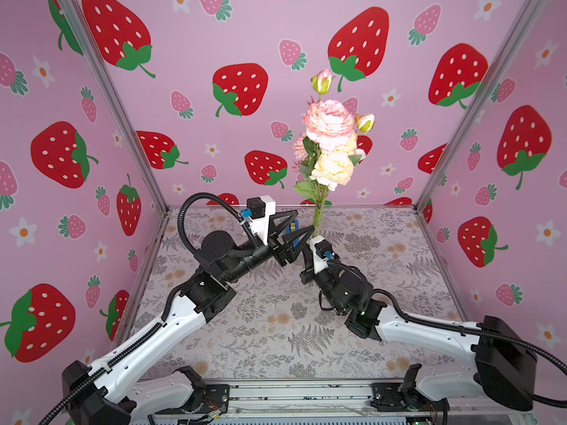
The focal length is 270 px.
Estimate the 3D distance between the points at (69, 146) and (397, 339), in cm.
93.3
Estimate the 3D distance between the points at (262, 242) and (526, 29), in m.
0.929
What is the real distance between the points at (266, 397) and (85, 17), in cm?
115.9
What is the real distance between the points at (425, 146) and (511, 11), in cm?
41.6
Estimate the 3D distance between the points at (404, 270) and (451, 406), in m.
0.436
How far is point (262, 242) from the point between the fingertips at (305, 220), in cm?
10.9
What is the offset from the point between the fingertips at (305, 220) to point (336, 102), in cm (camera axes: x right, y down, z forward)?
3.0, -17.1, -16.8
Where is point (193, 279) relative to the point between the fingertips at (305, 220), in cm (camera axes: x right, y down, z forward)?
-22.2, 11.6, -5.5
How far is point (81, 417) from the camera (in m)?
0.377
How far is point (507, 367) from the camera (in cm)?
42.1
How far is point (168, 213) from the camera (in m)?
1.229
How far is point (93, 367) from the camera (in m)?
0.407
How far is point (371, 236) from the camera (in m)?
1.129
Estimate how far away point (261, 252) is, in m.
0.534
